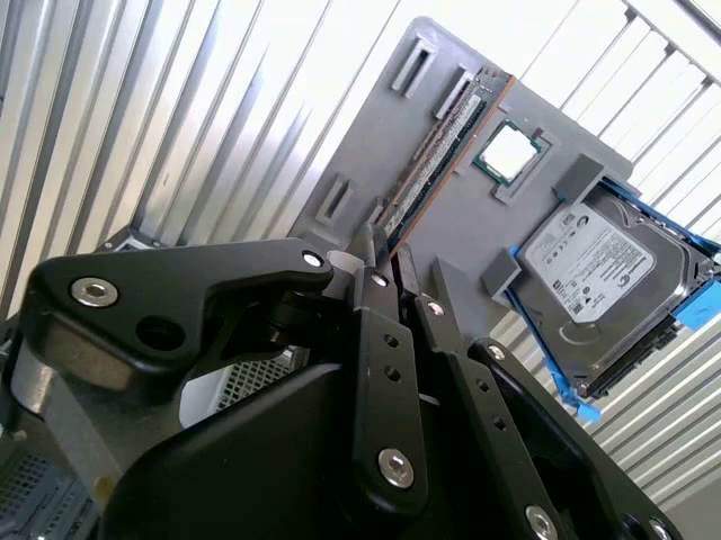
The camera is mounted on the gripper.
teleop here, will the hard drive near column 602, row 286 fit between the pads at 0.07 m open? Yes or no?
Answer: no
